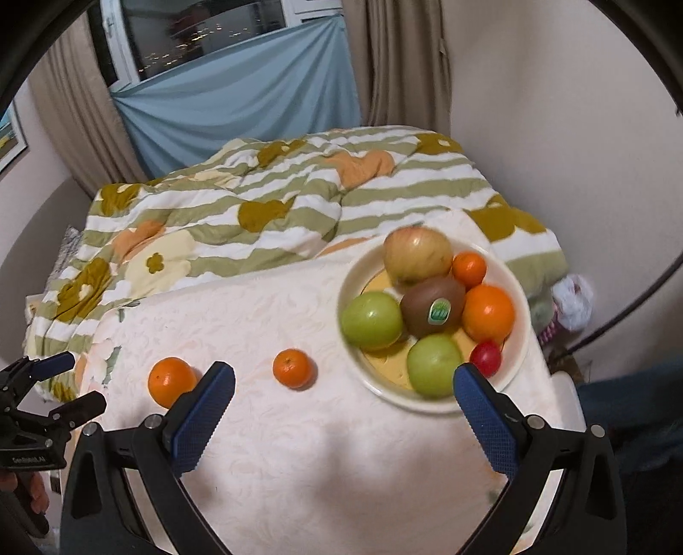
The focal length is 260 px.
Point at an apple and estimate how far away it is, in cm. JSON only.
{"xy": [371, 322], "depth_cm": 21.5}
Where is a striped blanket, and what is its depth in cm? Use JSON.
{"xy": [261, 205], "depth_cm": 67.5}
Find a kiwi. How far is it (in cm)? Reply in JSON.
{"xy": [432, 305], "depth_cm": 21.0}
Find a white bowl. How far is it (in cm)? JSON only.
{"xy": [371, 263], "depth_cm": 28.9}
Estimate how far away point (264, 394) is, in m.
0.24
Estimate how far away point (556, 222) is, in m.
0.58
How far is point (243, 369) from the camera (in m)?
0.26
